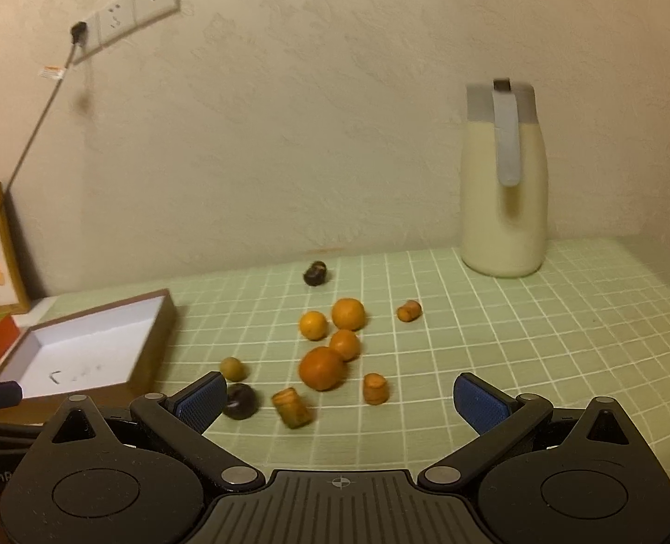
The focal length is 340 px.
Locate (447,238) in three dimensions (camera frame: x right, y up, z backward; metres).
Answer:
(0.194, 0.059, -0.580)

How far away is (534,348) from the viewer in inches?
12.80

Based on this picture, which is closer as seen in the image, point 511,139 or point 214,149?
point 511,139

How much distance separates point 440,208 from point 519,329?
269 mm

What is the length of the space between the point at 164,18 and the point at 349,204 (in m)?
0.478

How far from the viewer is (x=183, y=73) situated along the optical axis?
0.474 m

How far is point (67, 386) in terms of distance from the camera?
36.4cm

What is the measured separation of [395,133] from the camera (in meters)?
0.509

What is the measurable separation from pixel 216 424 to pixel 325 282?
0.908ft

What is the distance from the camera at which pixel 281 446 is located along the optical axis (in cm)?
27.1

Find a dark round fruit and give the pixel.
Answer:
(239, 401)

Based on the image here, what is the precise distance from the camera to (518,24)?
0.397 meters

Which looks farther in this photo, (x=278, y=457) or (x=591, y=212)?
(x=591, y=212)

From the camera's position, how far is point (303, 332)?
394 mm

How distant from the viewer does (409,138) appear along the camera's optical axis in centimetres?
51.1

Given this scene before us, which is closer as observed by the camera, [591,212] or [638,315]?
[638,315]

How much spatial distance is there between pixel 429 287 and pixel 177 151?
474 mm

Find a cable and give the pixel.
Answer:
(35, 128)

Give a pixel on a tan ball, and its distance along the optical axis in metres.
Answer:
(233,368), 0.349 metres

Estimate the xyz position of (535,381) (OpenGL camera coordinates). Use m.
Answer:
(0.195, -0.104, -0.285)
